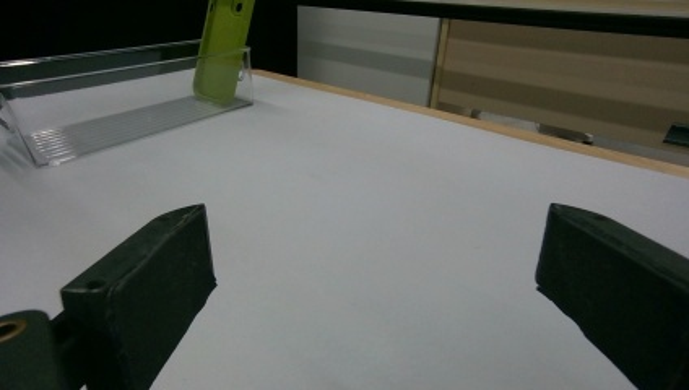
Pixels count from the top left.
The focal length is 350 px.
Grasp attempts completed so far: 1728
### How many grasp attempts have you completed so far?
1728 grasp attempts

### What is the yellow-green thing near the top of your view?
It looks like a phone case, with a cutout near its top.

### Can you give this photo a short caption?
Open gripper above a white tabletop

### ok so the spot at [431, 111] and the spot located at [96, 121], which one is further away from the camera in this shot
spot at [431, 111]

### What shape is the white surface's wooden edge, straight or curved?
The wooden edge is straight.

